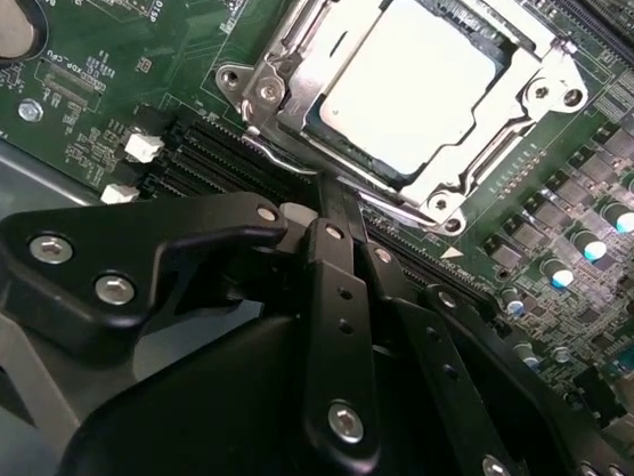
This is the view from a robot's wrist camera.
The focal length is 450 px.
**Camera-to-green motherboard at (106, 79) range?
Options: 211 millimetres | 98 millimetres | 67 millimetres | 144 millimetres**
144 millimetres

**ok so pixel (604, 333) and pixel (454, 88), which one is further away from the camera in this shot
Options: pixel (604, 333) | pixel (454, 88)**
pixel (604, 333)

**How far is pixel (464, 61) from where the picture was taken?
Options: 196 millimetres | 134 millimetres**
134 millimetres

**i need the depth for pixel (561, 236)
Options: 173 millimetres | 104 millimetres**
173 millimetres

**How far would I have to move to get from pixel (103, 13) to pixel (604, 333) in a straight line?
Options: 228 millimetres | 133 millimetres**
228 millimetres

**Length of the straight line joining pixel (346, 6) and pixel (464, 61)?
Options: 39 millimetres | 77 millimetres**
39 millimetres

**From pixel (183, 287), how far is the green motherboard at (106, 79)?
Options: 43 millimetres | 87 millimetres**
87 millimetres

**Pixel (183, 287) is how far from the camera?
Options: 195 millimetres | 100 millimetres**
100 millimetres

